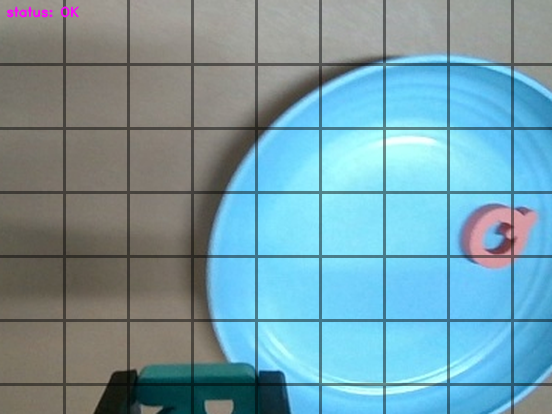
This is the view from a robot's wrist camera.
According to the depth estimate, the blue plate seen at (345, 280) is 28 centimeters from the camera.
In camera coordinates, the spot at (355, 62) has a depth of 26 centimeters.
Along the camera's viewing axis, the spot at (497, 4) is 26 centimeters out.
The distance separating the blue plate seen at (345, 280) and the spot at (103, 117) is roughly 14 centimeters.
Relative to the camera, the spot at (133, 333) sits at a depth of 27 centimeters.
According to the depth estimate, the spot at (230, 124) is 25 centimeters from the camera.
